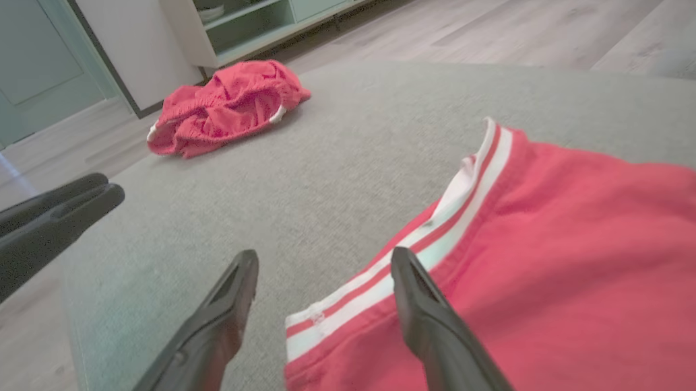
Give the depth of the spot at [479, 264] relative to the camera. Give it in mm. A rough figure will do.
129
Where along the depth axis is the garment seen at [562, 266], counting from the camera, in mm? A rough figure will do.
113
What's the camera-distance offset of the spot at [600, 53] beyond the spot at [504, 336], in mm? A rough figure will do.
1112
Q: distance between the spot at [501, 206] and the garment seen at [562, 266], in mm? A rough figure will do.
43
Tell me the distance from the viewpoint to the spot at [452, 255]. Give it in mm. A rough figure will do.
136
